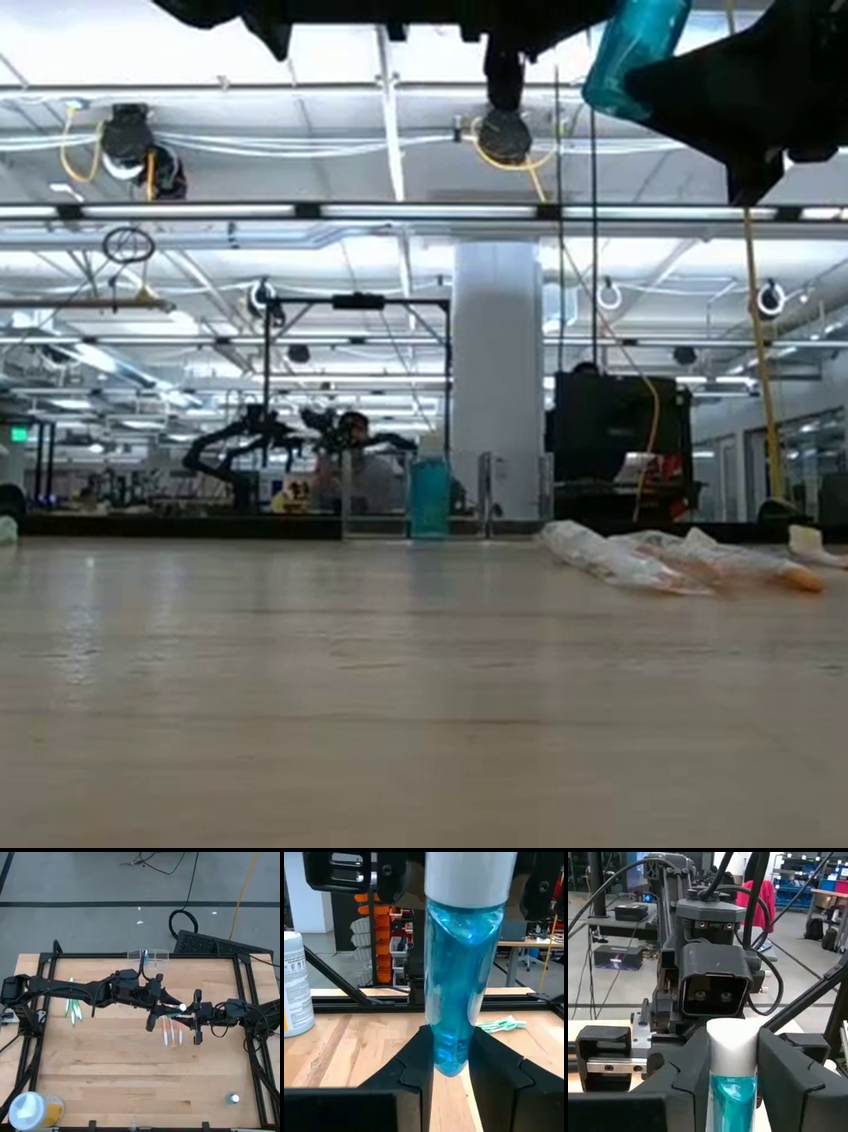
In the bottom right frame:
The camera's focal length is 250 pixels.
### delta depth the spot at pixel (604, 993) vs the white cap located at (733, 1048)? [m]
2.38m.

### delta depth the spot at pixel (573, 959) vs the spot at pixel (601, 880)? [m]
2.14m.

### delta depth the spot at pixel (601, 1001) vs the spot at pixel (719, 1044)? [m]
2.25m.

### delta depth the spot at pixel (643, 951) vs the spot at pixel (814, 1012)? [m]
1.03m.

